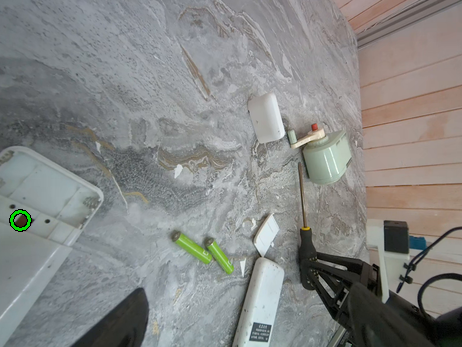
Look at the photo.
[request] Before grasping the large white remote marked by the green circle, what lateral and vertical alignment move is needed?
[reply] The offset is 12.2 centimetres to the left and 2.1 centimetres up.
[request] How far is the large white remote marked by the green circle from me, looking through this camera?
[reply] Approximately 11.0 centimetres.
